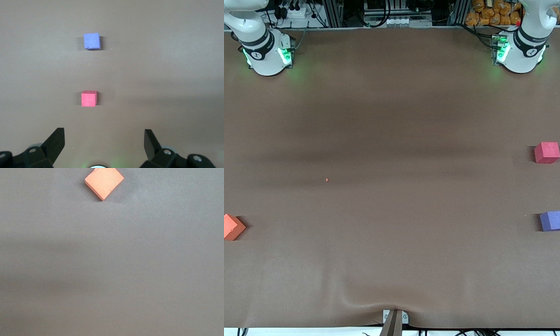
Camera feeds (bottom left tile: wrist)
Report the depth value at the orange block at pixel (104, 178). Reply in plain English.
=> Close to 51.7 cm.
Hey, how wide's the orange block at pixel (104, 178)? Reply in plain English.
=> Just about 6.7 cm.
